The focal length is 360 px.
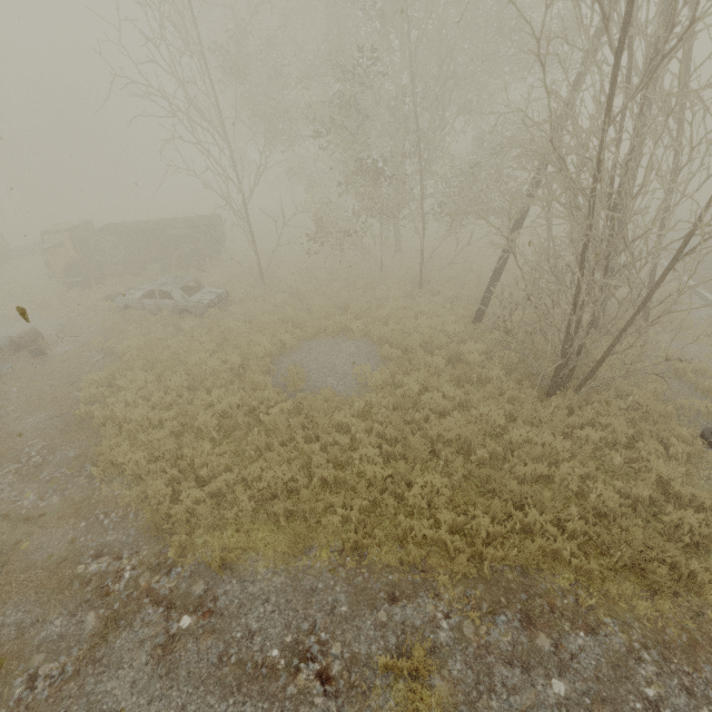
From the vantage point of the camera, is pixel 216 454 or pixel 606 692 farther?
pixel 216 454

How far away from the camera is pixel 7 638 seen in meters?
5.10

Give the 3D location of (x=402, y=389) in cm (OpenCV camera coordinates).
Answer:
(118, 87, 911)

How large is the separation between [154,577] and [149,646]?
991mm

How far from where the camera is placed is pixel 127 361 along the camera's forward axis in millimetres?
11547

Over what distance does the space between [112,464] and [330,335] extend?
706 cm

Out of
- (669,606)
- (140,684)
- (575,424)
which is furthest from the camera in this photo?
(575,424)

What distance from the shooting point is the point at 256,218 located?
28.8m

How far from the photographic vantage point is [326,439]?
25.0 feet

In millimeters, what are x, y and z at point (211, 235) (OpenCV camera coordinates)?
(-7158, -5997, 17688)

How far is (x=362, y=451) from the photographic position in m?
7.04

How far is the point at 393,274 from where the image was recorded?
16.3m

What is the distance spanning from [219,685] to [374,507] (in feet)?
10.4

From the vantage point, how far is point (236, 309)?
13.7 meters

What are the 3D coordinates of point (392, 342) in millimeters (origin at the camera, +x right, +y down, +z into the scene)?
(1170, -450, 11516)

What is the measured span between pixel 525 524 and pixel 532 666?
6.30ft

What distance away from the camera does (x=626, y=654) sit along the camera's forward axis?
455cm

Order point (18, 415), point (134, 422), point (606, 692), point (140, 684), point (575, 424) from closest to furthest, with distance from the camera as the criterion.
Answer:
point (606, 692) < point (140, 684) < point (575, 424) < point (134, 422) < point (18, 415)

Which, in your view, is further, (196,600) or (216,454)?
(216,454)

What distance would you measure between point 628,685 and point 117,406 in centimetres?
1084

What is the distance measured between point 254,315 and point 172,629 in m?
10.5

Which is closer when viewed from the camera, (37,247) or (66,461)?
(66,461)
